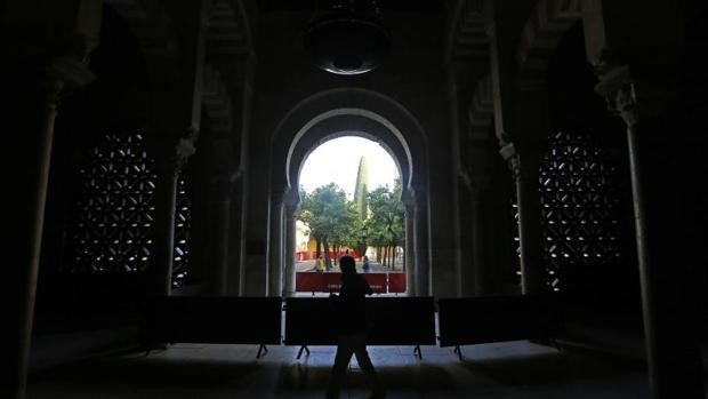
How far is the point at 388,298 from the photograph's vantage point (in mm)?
5309

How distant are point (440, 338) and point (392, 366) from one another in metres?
0.76

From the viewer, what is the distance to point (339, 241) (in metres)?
32.8

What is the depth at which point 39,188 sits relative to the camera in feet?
11.4

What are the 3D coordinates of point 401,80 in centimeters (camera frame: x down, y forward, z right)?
(-318, 1075, 127)

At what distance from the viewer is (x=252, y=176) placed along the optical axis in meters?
10.1

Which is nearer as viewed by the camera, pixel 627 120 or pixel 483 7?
pixel 627 120

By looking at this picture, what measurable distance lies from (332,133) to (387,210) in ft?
64.6

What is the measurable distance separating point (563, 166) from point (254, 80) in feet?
26.8

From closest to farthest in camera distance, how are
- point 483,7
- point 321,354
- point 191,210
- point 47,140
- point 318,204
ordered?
1. point 47,140
2. point 321,354
3. point 483,7
4. point 191,210
5. point 318,204

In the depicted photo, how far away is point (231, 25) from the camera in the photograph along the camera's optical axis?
8852mm

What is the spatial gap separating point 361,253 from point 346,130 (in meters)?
20.8

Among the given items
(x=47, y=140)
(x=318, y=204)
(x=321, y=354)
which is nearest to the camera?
(x=47, y=140)

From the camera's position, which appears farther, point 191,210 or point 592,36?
point 191,210

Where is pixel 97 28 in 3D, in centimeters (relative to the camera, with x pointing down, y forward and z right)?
(-167, 392, -251)

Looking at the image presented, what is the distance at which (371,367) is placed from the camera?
353cm

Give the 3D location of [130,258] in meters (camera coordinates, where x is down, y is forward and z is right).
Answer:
(1.44, 9.73, -5.41)

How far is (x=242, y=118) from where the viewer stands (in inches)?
374

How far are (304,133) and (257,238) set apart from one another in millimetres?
3841

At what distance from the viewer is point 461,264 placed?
380 inches

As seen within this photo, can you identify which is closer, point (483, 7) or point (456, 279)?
point (483, 7)

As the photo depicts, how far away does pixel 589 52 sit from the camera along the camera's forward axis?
4070mm

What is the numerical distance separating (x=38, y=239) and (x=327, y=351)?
3.83m
